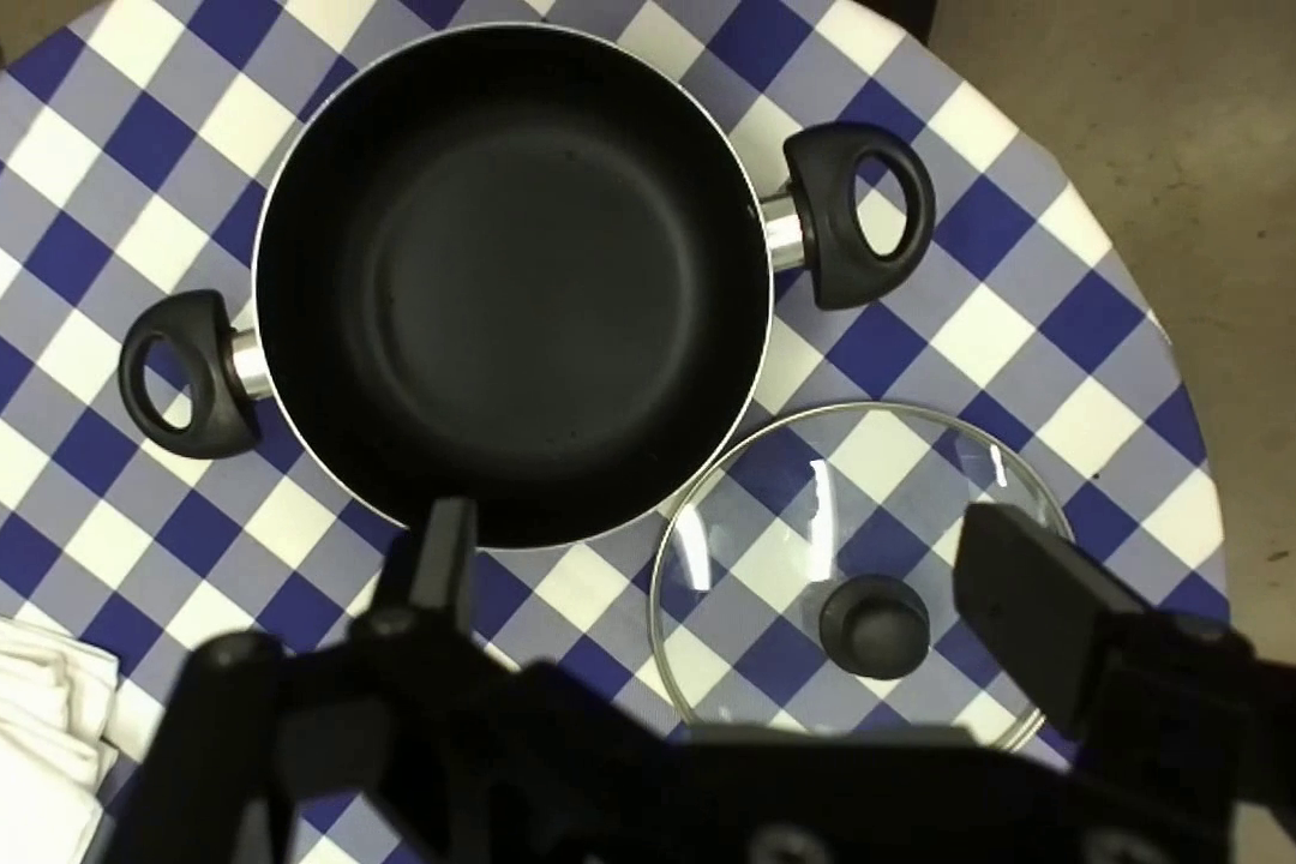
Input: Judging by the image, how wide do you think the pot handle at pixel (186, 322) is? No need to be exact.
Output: It measures about 5 centimetres.
